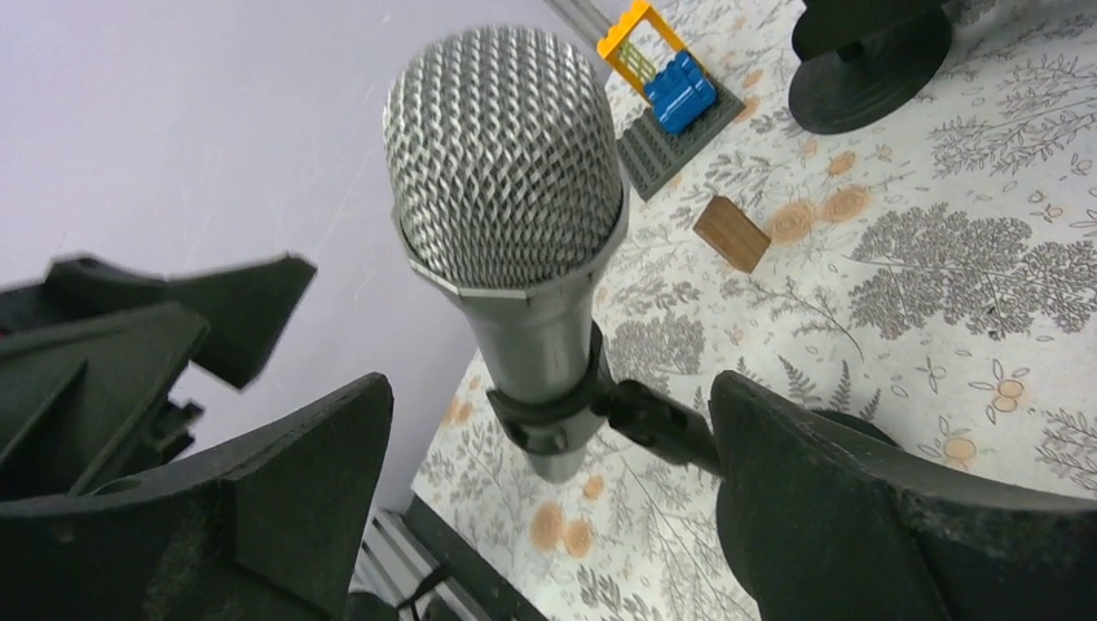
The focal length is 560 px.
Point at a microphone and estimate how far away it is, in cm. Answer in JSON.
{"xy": [501, 145], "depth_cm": 9.2}
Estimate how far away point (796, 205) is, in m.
0.418
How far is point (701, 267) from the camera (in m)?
0.461
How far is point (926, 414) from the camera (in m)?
0.285
